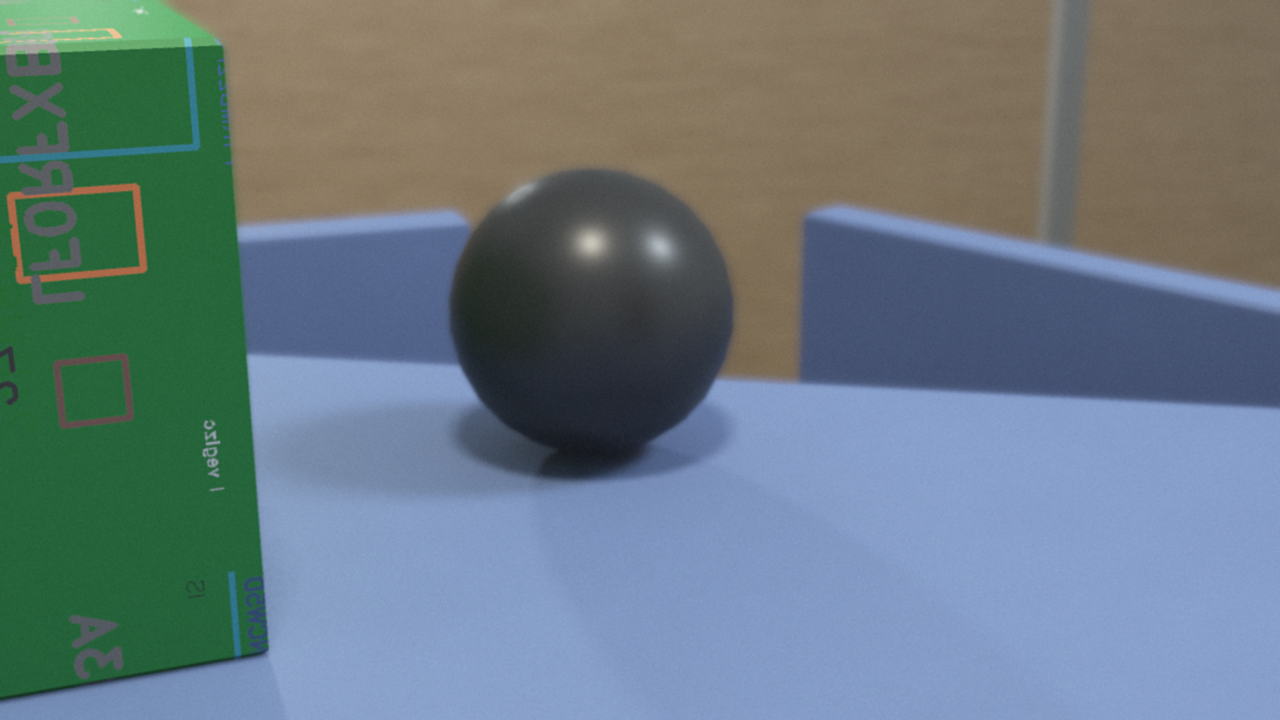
Compared with the ball near (591, 310), is the surface at (1187, 216) closer to the camera? Nope
So how far is the ball near (591, 310) from the surface at (1187, 216)? About 4563 mm
how far is it the surface at (556, 390) to the surface at (535, 198) About 28 mm
